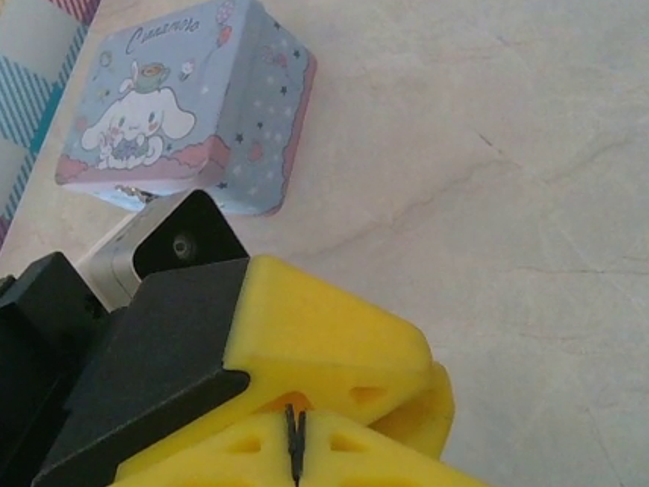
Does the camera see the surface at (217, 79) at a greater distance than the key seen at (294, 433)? Yes
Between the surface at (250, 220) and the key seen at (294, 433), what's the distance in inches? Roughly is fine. 13
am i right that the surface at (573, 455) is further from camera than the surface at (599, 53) No
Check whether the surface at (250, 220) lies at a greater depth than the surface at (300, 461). Yes
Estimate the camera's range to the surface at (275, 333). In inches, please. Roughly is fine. 4
